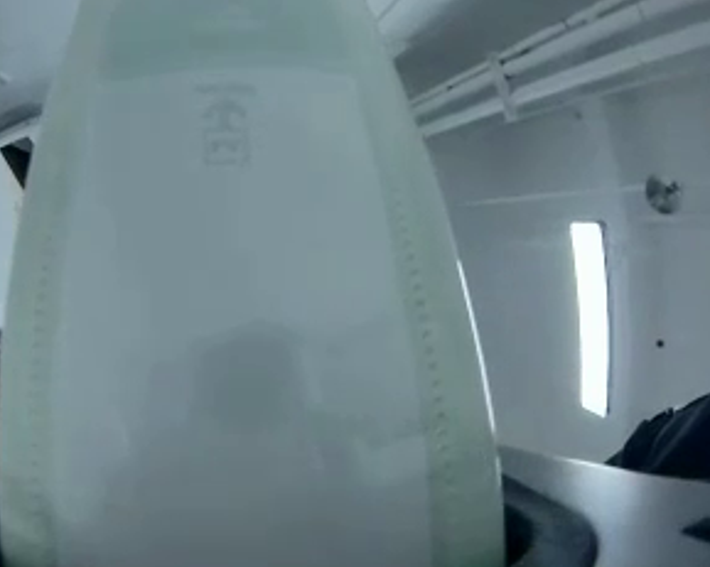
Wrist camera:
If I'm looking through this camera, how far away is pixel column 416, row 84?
About 2.26 m.
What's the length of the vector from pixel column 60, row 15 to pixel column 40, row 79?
About 0.42 m.
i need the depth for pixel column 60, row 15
About 0.69 m.
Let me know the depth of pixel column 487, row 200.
About 2.61 m.
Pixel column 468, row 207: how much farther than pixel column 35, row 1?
About 2.02 m.
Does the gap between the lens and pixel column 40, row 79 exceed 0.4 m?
Yes.
